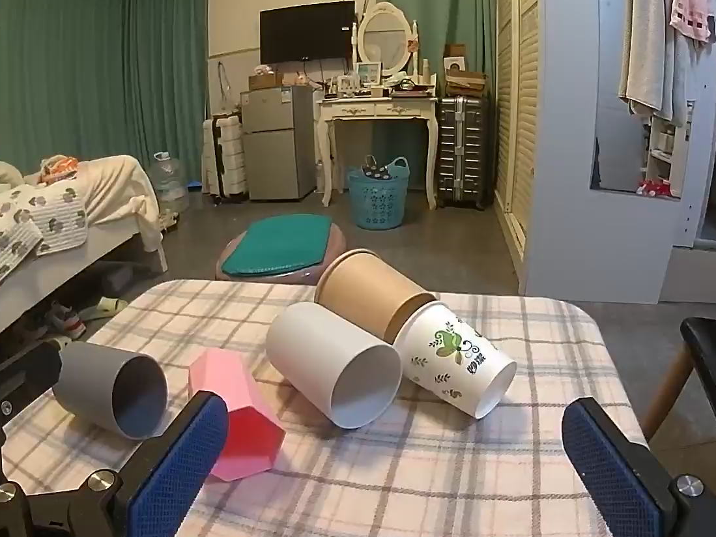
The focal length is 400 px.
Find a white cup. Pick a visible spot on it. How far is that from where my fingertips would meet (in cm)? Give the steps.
Where the fingertips would meet: at (399, 391), depth ≈ 12.9 cm
White cup: at (366, 384), depth ≈ 30.7 cm
Forward = object depth - fingertip depth = 30.7 - 12.9 = 17.8 cm
Right of the fingertips ≈ -2.5 cm
Down from the fingertips ≈ 4.5 cm
Straight-line distance = √(forward² + right² + down²) = √(17.8² + (-2.5)² + 4.5²) = 18.5 cm
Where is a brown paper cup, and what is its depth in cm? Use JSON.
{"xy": [359, 287], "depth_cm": 35.2}
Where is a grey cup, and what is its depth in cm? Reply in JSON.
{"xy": [120, 408], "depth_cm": 28.1}
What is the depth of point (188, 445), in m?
0.079
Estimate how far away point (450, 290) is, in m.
1.566
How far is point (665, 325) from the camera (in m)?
1.270
